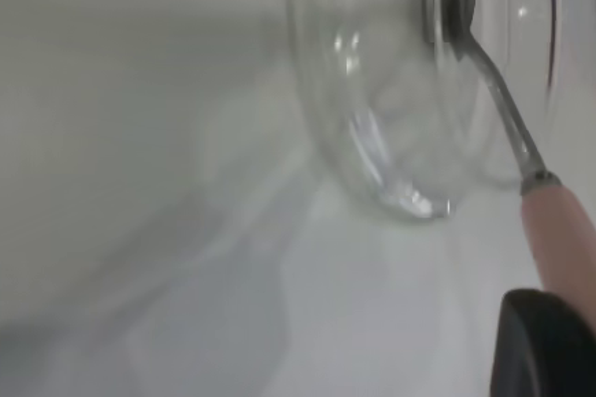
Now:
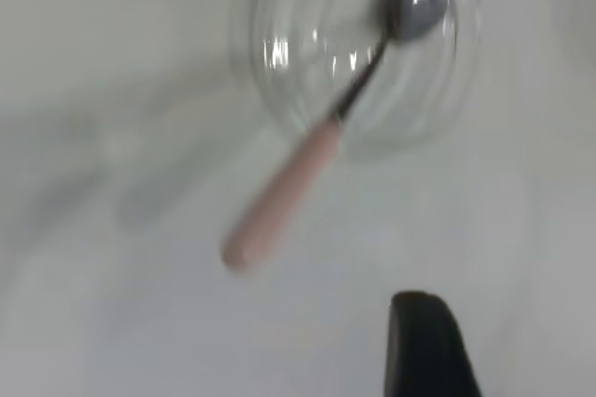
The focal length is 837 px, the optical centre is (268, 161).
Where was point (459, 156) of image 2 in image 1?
[490, 186]
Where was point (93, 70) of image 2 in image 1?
[63, 23]
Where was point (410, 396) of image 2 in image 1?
on the gripper
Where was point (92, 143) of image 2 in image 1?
[63, 172]
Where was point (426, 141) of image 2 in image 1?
[464, 165]
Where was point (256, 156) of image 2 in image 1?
[297, 192]
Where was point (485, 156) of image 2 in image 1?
[510, 185]
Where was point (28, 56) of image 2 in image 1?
out of view
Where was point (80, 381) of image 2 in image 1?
out of view
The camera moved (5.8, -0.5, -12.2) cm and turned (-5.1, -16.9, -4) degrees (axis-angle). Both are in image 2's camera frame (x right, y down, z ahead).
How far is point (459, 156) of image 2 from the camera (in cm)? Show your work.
In image 1: (490, 186)
Lens distortion: small
Corrected for the turn = (490, 186) rotated by (5.1, 16.9, 4) degrees = (786, 136)
Parallax in x = 786 - 459 = 327 px
Pixels from centre = 786 - 268 = 518 px
Depth = (focal length · move right - pixels from centre · move ahead) / parallax = (837 · 5.8 - 518 · (-12.2)) / 327 = (4854.6 - (-6319.6)) / 327 = 11174.2 / 327 = 34.2 cm
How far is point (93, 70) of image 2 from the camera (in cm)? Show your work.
In image 1: (63, 23)
Lens distortion: small
Corrected for the turn = (63, 23) rotated by (5.1, 16.9, 4) degrees = (325, -56)
Parallax in x = 325 - 93 = 232 px
Pixels from centre = 325 - 268 = 57 px
Depth = (focal length · move right - pixels from centre · move ahead) / parallax = (837 · 5.8 - 57 · (-12.2)) / 232 = (4854.6 - (-695.4)) / 232 = 5550 / 232 = 23.9 cm
